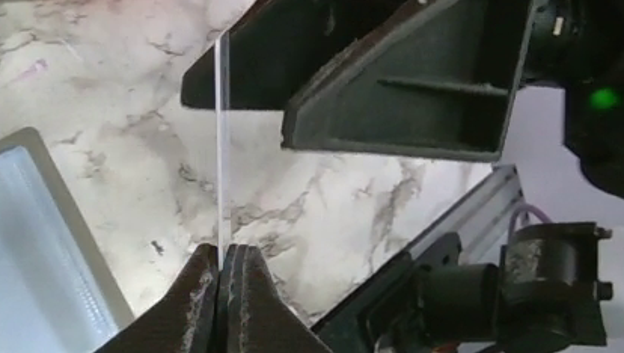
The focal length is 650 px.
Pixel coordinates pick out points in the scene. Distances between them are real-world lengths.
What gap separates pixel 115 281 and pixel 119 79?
0.103 m

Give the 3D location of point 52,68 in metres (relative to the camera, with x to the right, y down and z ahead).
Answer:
(-0.121, -0.050, 0.293)

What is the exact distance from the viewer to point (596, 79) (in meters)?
0.310

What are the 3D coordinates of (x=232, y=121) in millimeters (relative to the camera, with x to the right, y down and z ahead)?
(-49, -33, 396)

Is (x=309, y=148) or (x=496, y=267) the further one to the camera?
(x=496, y=267)

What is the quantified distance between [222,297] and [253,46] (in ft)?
0.503

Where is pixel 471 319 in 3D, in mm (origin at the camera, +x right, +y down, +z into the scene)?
(120, 109, 510)

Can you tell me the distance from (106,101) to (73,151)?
35 millimetres

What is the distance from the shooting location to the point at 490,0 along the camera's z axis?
0.221m

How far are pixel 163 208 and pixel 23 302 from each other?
0.101 metres

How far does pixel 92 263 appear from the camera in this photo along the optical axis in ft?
0.933

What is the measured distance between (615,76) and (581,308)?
203mm

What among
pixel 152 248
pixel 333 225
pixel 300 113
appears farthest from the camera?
pixel 333 225

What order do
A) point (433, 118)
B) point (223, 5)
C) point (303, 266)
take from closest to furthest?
1. point (433, 118)
2. point (223, 5)
3. point (303, 266)

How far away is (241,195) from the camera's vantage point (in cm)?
39.3

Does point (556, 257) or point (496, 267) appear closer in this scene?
point (556, 257)

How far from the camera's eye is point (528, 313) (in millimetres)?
471

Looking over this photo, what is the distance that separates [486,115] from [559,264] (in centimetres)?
27.6

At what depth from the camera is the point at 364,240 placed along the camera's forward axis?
1.653 feet

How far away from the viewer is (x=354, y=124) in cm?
20.3

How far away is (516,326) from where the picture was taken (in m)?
0.473

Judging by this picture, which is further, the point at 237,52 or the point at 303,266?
the point at 303,266

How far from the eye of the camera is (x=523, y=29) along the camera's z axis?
0.217 meters
